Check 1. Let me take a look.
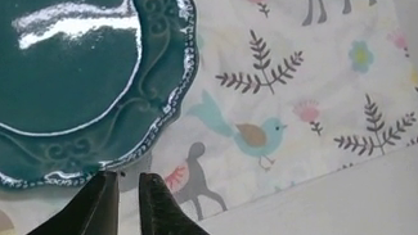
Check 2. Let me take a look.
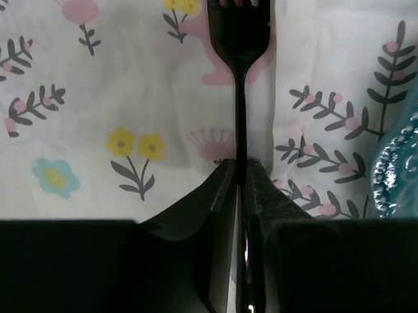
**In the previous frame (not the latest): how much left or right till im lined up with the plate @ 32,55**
Left: 7cm.

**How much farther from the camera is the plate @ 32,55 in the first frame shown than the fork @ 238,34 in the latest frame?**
21cm.

